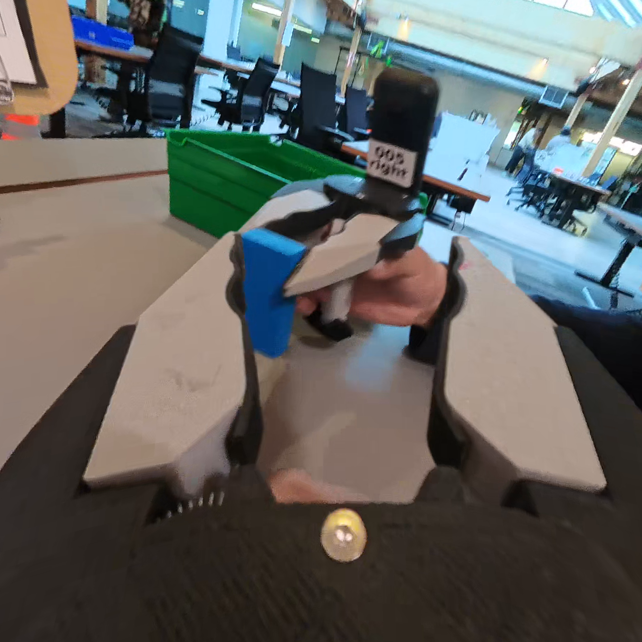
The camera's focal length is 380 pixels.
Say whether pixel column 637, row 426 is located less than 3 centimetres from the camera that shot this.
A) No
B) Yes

A) No

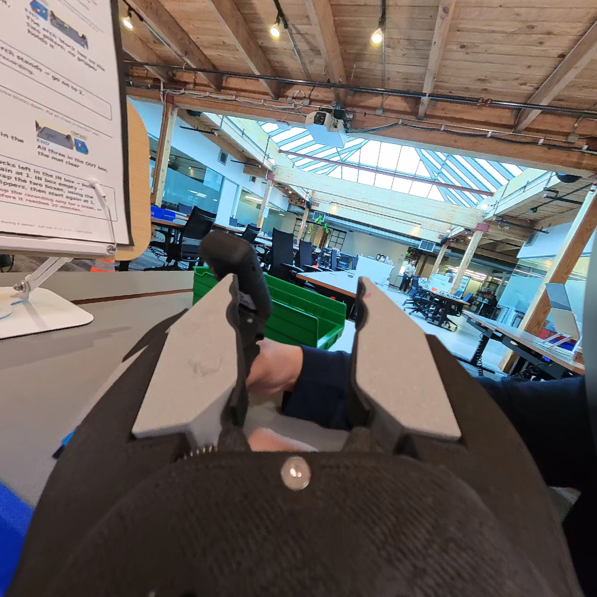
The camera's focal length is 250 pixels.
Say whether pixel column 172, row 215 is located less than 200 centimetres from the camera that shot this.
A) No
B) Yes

A) No

